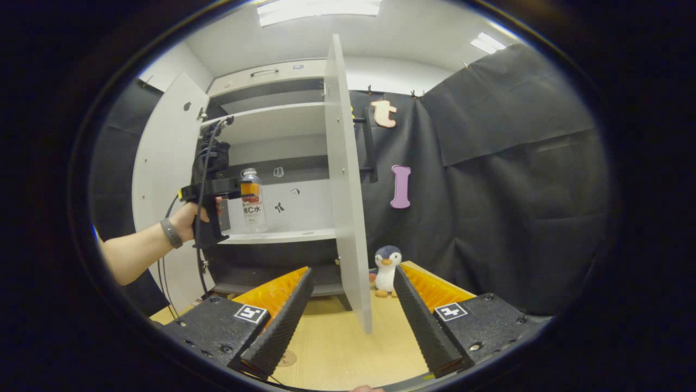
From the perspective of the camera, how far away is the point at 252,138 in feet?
2.123

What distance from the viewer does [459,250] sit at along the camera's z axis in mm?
979

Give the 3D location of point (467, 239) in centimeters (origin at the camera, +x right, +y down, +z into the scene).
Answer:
(77.6, 29.2, 91.9)

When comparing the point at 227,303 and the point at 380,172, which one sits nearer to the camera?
the point at 227,303

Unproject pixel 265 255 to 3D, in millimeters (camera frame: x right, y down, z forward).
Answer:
(-402, 303, 737)

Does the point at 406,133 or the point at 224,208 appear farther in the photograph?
the point at 406,133

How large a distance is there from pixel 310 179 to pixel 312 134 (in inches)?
9.54

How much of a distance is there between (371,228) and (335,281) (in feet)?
1.790

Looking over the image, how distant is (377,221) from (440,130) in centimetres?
83.7

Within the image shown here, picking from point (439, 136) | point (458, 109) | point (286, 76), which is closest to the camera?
point (286, 76)

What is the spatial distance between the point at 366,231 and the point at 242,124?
0.929 metres

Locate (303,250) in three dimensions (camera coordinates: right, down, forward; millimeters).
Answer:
(-218, 274, 786)

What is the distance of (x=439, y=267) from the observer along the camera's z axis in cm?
105.6

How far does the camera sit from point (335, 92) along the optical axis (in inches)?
11.11

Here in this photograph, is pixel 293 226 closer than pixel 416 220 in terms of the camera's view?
Yes

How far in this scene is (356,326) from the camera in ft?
1.445

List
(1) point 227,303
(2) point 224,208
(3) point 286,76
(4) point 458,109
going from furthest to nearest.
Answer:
1. (4) point 458,109
2. (2) point 224,208
3. (3) point 286,76
4. (1) point 227,303

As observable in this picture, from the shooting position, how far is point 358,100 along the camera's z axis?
3.505 ft

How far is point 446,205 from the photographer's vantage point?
1.054 meters

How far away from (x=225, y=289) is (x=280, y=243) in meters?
0.377

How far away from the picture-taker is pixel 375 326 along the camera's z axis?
0.442m

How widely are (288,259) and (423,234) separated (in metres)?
0.854

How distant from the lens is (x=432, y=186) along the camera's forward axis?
1059 mm
